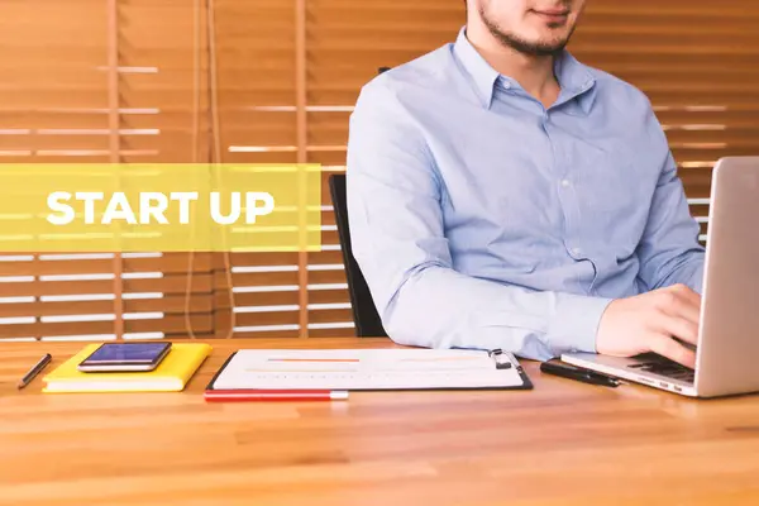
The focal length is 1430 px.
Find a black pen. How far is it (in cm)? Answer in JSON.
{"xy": [580, 375], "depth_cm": 140.5}
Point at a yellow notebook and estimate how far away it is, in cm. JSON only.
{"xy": [129, 380], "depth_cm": 136.7}
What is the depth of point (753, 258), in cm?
127.8
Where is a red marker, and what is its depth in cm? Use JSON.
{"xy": [275, 395], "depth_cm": 132.7}
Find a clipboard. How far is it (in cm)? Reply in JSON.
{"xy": [368, 370], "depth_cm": 143.2}
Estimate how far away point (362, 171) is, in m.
1.859
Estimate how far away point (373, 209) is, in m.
1.801
